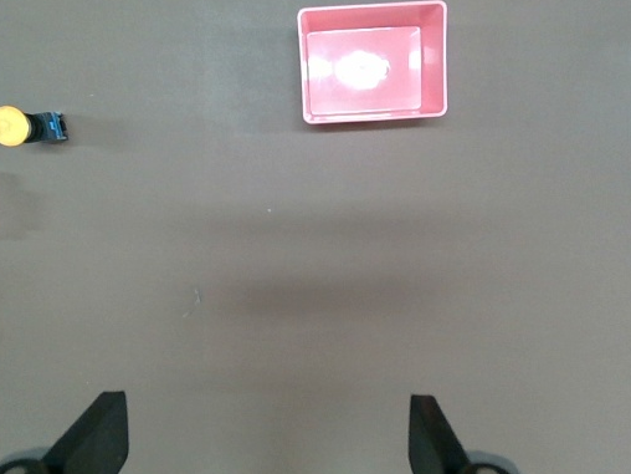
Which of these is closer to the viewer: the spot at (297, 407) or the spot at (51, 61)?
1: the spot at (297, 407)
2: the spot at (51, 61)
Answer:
2: the spot at (51, 61)
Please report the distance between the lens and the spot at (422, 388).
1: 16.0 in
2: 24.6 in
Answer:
2: 24.6 in
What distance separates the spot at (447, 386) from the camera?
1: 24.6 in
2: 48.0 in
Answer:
1: 24.6 in
